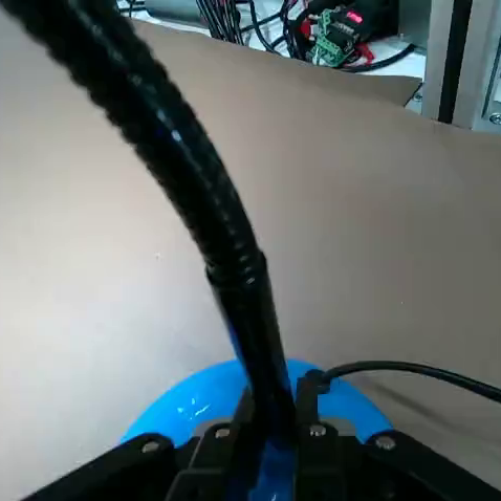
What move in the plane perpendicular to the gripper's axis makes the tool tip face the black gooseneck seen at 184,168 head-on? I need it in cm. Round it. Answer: 1 centimeter left / 8 centimeters up
